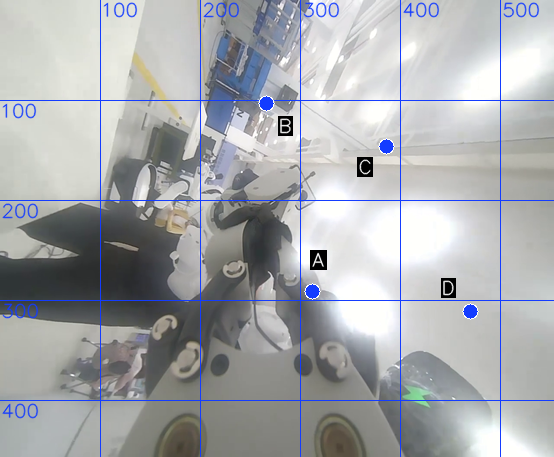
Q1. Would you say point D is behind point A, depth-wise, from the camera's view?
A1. Yes.

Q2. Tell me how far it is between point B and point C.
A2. 11.4 ft.

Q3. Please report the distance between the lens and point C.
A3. 17.3 ft.

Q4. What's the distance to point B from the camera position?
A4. 17.1 ft.

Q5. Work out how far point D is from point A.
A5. 17.1 ft.

